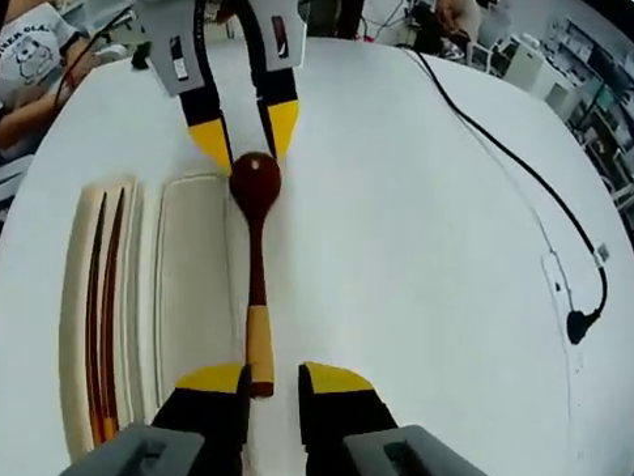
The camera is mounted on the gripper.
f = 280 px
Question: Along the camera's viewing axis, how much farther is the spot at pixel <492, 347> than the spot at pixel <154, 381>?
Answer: 4.5 centimetres

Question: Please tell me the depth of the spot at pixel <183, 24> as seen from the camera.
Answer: 9.8 centimetres

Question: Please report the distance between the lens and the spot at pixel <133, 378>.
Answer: 12.4 centimetres

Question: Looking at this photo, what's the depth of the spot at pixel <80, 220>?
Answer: 15.2 centimetres

